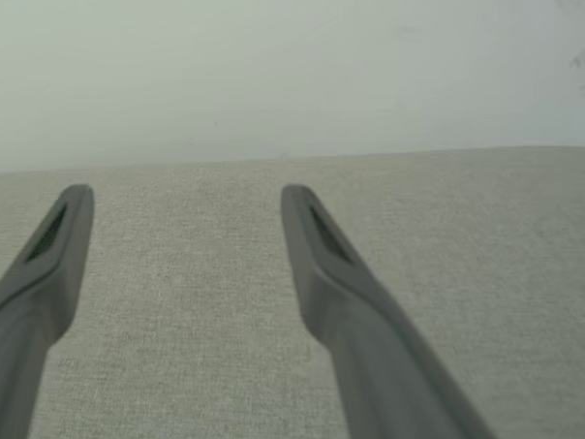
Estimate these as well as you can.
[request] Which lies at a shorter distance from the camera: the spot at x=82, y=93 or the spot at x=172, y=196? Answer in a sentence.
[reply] Depth-wise, of the spot at x=82, y=93 and the spot at x=172, y=196, the nearer is the spot at x=172, y=196.
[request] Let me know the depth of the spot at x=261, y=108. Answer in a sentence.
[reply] The distance between the lens and the spot at x=261, y=108 is 61.8 cm.
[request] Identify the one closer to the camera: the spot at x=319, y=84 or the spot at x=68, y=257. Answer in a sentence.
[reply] Of the spot at x=319, y=84 and the spot at x=68, y=257, the one in front from the camera's view is the spot at x=68, y=257.
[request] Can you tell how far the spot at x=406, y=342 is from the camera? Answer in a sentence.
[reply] The depth at the spot at x=406, y=342 is 7.6 cm.
